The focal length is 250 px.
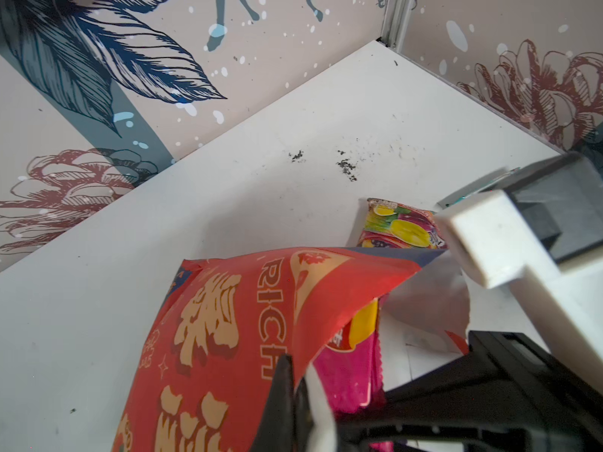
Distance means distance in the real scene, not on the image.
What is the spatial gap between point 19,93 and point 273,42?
14.83 inches

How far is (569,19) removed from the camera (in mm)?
381

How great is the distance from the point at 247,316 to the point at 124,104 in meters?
0.404

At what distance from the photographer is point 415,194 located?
0.416 meters

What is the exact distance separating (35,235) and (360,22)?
735 mm

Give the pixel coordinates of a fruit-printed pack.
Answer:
(400,229)

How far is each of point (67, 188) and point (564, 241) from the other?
1.853ft

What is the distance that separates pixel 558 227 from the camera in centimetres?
8.9

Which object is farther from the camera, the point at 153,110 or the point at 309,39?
the point at 309,39

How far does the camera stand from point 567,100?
1.442 ft

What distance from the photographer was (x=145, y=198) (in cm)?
44.1

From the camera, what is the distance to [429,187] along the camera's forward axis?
1.380 feet

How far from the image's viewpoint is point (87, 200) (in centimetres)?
42.9

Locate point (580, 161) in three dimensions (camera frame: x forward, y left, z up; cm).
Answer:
(8.6, -9.1, 2.0)

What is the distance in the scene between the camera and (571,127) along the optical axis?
1.500ft

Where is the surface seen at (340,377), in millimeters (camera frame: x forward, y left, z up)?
(133, -20, -72)

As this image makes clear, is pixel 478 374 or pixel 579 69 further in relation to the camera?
pixel 579 69

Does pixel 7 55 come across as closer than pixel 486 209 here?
No
